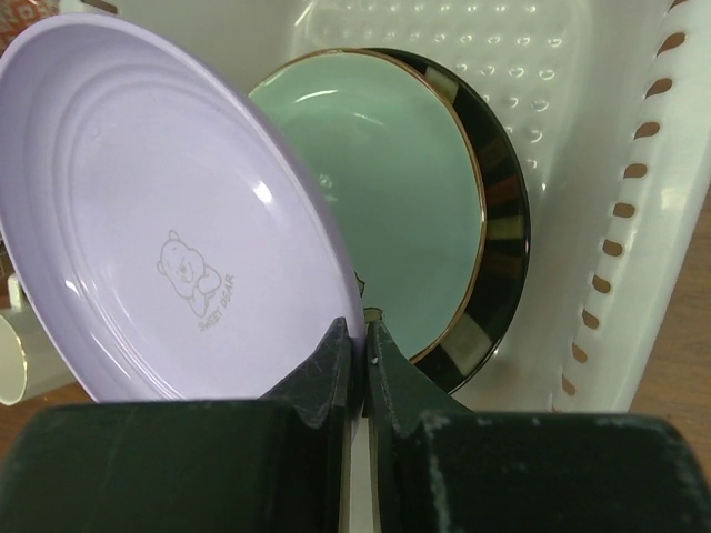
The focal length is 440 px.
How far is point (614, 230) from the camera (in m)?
0.13
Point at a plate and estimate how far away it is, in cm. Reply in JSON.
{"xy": [383, 147], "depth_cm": 24.4}
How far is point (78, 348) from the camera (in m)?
0.22
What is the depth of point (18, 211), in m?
0.20
